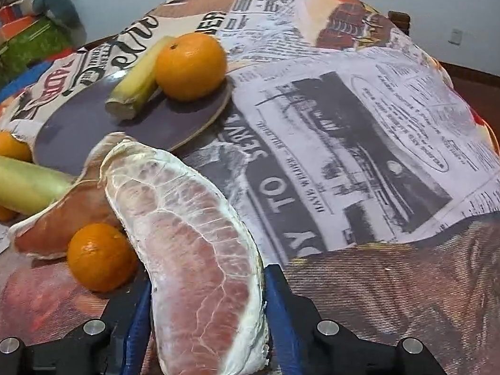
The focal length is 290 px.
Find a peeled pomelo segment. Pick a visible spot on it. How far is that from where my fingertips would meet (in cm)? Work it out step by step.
Where the fingertips would meet: pixel (210, 282), depth ≈ 12.9 cm
Peeled pomelo segment: pixel (199, 256), depth ≈ 10.7 cm
Ahead = object depth - fingertip depth = 10.7 - 12.9 = -2.2 cm
Right of the fingertips ≈ -0.4 cm
Down from the fingertips ≈ -1.6 cm
Total distance = √(ahead² + right² + down²) = √((-2.2)² + (-0.4)² + (-1.6)²) = 2.7 cm
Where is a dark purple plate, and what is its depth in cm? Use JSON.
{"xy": [168, 123], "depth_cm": 24.3}
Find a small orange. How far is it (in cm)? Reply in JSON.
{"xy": [191, 66], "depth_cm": 22.0}
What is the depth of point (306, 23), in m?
0.369
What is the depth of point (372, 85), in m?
0.240
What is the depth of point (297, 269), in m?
0.137
